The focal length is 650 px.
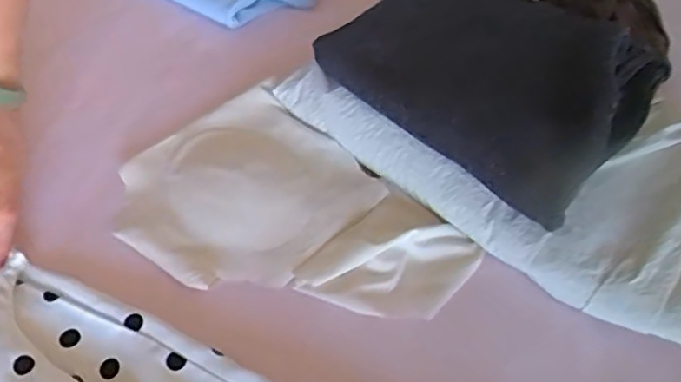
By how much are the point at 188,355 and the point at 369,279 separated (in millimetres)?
129

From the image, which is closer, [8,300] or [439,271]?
[8,300]

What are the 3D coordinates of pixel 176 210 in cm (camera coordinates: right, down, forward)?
(-11.5, 1.4, 45.1)

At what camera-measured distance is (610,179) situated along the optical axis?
0.478 metres

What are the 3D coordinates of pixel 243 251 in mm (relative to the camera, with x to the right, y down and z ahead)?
(-65, 40, 436)

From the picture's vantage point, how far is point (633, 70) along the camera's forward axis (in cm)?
50.2

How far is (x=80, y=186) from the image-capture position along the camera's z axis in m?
0.455

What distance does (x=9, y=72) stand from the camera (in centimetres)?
41.6

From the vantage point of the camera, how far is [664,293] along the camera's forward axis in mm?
426

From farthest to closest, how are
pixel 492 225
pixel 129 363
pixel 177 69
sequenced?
pixel 177 69 → pixel 492 225 → pixel 129 363

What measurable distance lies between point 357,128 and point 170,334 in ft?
0.681

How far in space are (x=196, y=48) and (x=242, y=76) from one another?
6.0cm

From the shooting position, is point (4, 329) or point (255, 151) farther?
point (255, 151)

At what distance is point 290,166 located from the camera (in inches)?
19.42

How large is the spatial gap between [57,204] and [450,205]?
0.275 meters

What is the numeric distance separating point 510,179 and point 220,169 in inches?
8.09

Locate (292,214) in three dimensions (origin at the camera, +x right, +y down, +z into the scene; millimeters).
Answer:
(-34, 16, 462)

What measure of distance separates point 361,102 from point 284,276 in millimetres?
147

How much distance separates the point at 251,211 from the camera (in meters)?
0.456

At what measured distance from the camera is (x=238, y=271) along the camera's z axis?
42.5 centimetres

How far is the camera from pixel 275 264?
1.421 ft

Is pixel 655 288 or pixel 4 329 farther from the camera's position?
pixel 655 288

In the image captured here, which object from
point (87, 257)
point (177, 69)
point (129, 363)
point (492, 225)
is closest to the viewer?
point (129, 363)
